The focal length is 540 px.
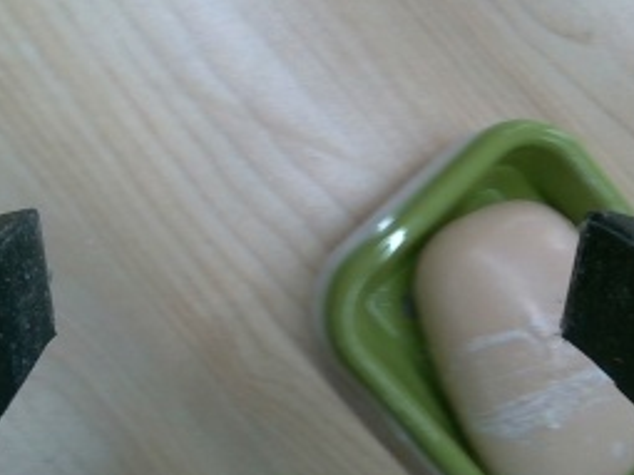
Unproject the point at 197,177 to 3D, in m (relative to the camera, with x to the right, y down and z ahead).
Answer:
(-0.039, -0.020, 0.174)

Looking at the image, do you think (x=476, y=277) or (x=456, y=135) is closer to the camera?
(x=476, y=277)

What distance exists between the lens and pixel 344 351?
15.2 centimetres

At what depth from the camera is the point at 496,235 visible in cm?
17.1

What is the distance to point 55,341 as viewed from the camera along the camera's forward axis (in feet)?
0.55

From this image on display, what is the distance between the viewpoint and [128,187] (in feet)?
0.56

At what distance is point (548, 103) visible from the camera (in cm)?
19.7

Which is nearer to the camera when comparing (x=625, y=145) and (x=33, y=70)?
(x=33, y=70)

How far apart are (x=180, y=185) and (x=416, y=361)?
0.10 m

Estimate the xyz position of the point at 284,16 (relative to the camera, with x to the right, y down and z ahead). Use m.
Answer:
(-0.011, -0.075, 0.178)

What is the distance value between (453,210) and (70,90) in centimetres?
12.9

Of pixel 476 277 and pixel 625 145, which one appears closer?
pixel 476 277

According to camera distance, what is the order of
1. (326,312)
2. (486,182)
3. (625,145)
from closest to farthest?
(326,312)
(486,182)
(625,145)

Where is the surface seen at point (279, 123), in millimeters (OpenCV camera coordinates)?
(-13, -38, 179)

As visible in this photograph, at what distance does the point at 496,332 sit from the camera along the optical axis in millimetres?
167

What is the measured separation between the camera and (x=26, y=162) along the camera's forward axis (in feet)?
0.54

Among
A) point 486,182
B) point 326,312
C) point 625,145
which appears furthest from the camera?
point 625,145

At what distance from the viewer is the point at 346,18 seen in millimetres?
182

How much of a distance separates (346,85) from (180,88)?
0.06 m

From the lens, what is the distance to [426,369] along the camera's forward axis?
17.9cm

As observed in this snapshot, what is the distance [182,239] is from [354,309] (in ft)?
0.20

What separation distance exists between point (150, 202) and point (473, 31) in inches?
4.99

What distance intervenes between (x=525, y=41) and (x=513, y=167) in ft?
0.17
